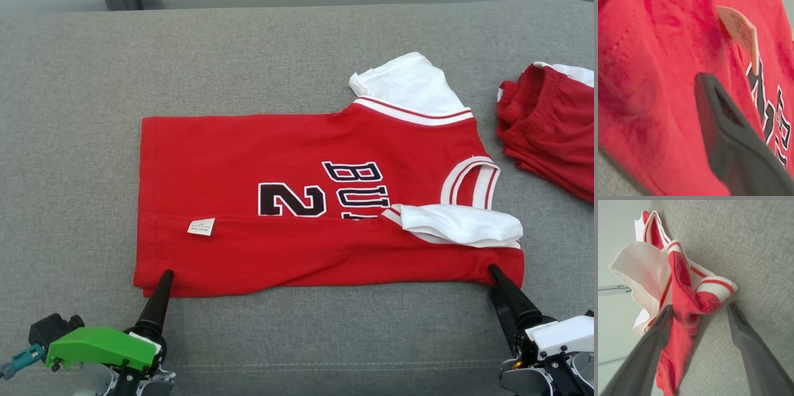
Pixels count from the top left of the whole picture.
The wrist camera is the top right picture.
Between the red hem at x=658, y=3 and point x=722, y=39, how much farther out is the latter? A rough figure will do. Around 5cm.
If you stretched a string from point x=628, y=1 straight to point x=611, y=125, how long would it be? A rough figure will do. Around 4cm.
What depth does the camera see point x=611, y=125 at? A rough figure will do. Around 11cm.
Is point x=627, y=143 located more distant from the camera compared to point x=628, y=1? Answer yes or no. Yes.
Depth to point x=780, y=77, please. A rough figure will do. Around 31cm.
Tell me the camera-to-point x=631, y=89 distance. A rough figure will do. Around 10cm.
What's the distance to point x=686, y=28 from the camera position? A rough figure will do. Around 13cm.
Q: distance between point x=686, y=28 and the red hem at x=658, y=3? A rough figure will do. Around 2cm.
